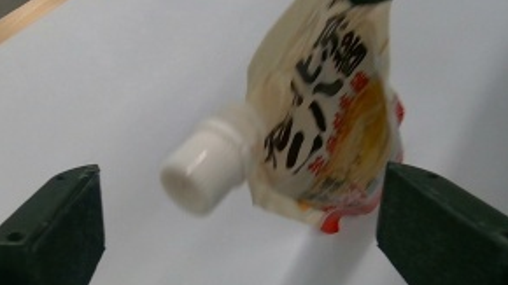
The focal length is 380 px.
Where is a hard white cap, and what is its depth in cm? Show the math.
Position in the image: (207, 166)
Edges: (174, 200), (257, 117)
Apparent size = sqrt((257 - 174)**2 + (200 - 117)**2) = 117 px
True size ~ 3.2 cm
Depth = focal length * true size / apparent size = 380 * 3.2 / 117 = 10.4 cm
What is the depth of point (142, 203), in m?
0.252
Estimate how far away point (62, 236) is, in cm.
7.5
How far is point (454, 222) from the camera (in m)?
0.073
